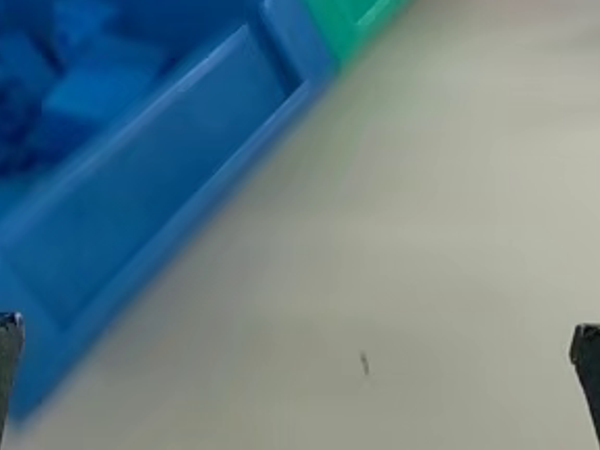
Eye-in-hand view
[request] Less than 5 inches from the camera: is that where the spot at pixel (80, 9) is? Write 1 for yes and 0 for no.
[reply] 0
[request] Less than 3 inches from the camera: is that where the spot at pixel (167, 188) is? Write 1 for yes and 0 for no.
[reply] 0
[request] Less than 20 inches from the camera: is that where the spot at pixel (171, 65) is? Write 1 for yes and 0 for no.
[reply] 1
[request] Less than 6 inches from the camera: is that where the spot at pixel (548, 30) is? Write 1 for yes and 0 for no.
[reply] 0
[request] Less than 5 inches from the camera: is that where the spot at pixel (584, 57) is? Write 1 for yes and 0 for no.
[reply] 0
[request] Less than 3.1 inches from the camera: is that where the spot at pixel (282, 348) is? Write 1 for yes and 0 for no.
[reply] 0
